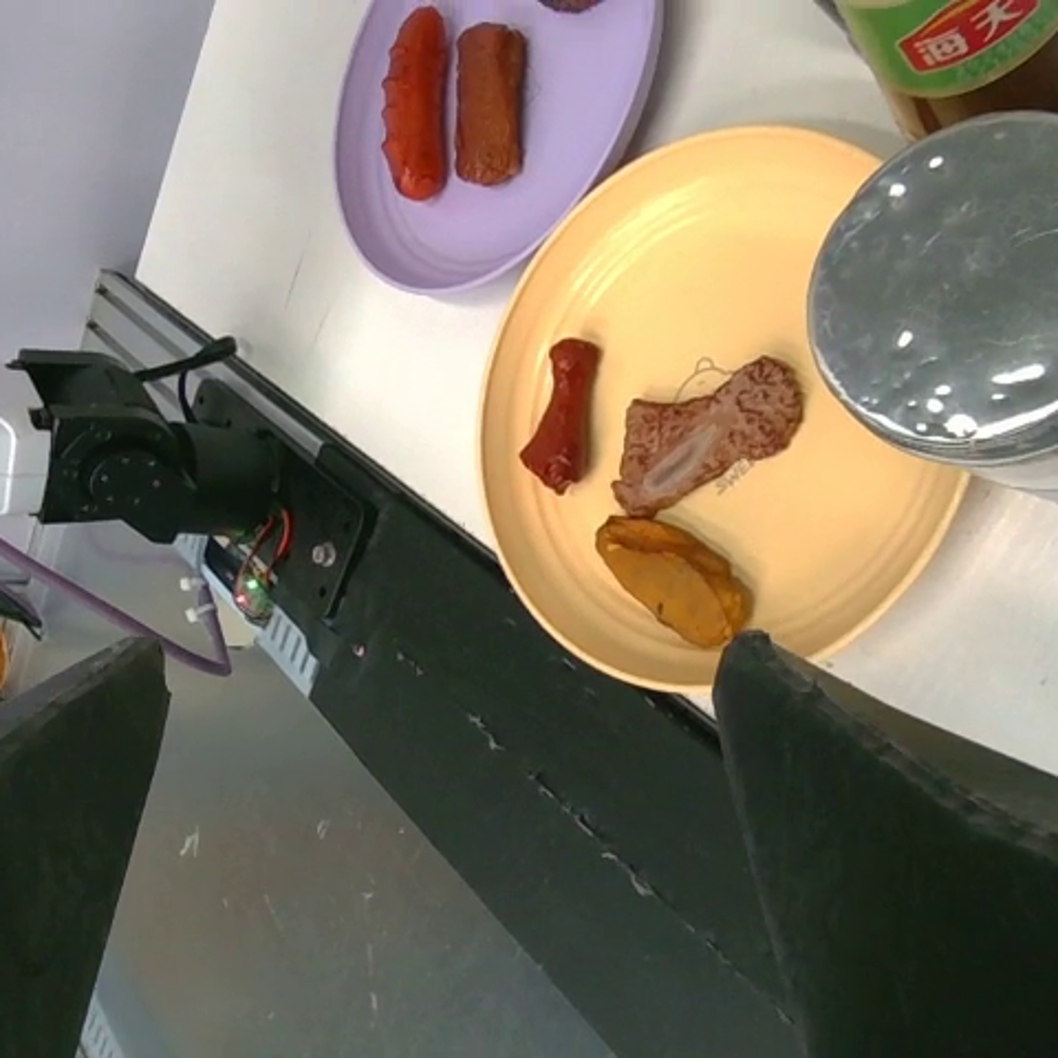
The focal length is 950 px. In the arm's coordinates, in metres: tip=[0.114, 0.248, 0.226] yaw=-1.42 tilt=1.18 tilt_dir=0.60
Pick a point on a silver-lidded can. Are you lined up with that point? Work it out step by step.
Silver-lidded can: at (1008, 258)
Where the gripper would land if it went straight down: (943, 642)
Gap right in the picture: about 0.065 m
Gap up in the picture: about 0.064 m
Picture right, in the arm's axes = (cos(yaw), sin(yaw)) = (cos(-1.42), sin(-1.42)) = (0.150, -0.989)
Picture up, in the arm's axes = (-sin(yaw), cos(yaw)) = (0.989, 0.150)
Move = gap right * picture right + gap up * picture up = 0.065 * (0.150, -0.989) + 0.064 * (0.989, 0.150) = (0.073, -0.055) m
New position = tip + move = (0.114, 0.248) + (0.073, -0.055) = (0.187, 0.193) m
Length of the move = sqrt(0.073^2 + (-0.055)^2) = 0.091 m
Lined up (within 0.02 m)? 0.091 >= 0.02, so no
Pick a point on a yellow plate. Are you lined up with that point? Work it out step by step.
Yellow plate: at (671, 265)
Where the gripper would land if it went straight down: (943, 642)
Gap right in the picture: about -0.089 m
Gap up in the picture: about 0.146 m
Picture right, in the arm's axes = (cos(yaw), sin(yaw)) = (cos(-1.42), sin(-1.42)) = (0.150, -0.989)
Picture up, in the arm's axes = (-sin(yaw), cos(yaw)) = (0.989, 0.150)
Move = gap right * picture right + gap up * picture up = -0.089 * (0.150, -0.989) + 0.146 * (0.989, 0.150) = (0.131, 0.110) m
New position = tip + move = (0.114, 0.248) + (0.131, 0.110) = (0.245, 0.358) m
Length of the move = sqrt(0.131^2 + 0.110^2) = 0.171 m
Lined up (within 0.02 m)? 0.171 >= 0.02, so no
